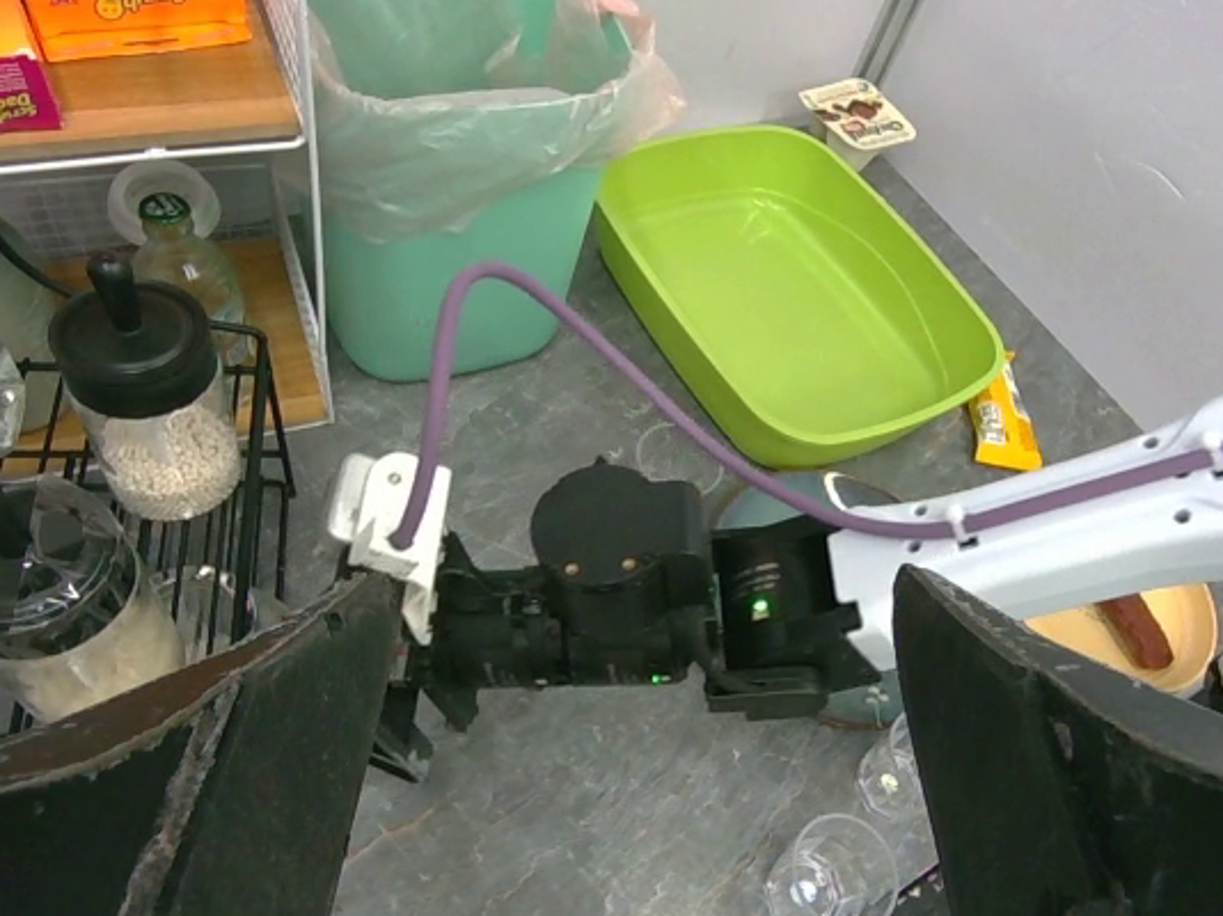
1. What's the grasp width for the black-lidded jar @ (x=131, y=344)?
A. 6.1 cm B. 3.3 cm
A. 6.1 cm
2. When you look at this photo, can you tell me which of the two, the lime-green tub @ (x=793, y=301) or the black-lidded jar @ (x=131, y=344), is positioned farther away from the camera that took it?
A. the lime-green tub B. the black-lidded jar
A. the lime-green tub
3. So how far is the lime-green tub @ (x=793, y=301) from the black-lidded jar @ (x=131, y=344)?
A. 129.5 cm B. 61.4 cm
B. 61.4 cm
